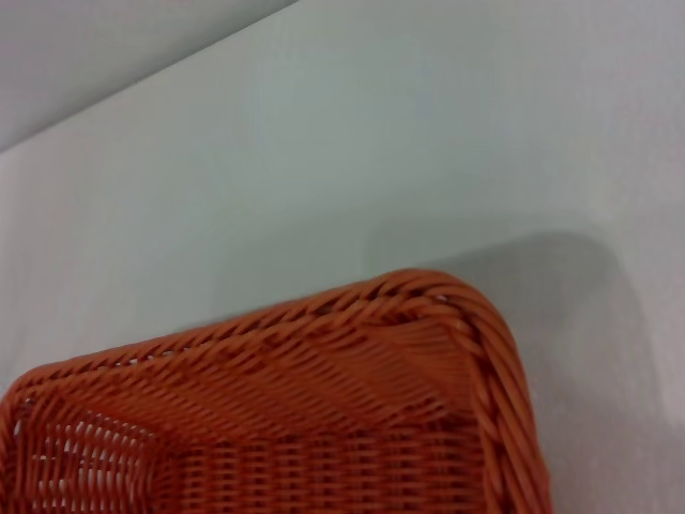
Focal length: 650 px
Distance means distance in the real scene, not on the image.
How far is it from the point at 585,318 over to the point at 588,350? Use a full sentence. The straight-line distance between the point at 585,318 and the point at 588,350 is 0.014 m.
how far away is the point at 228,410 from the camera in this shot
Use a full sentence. The distance between the lens and the point at 228,410 is 0.311 m.
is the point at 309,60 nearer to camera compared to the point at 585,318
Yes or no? no
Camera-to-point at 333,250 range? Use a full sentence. Looking through the camera, the point at 333,250 is about 0.365 m away.
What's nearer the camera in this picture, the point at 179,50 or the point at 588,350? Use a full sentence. The point at 179,50 and the point at 588,350 differ in depth, and the closer of them is the point at 588,350.
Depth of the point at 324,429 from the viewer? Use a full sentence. The point at 324,429 is at a depth of 0.311 m.
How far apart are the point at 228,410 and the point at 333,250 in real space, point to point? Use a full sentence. The distance separating the point at 228,410 and the point at 333,250 is roughly 0.106 m.
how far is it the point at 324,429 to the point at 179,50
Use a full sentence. The 3D distance between the point at 324,429 and the point at 179,50 comes to 0.311 m.
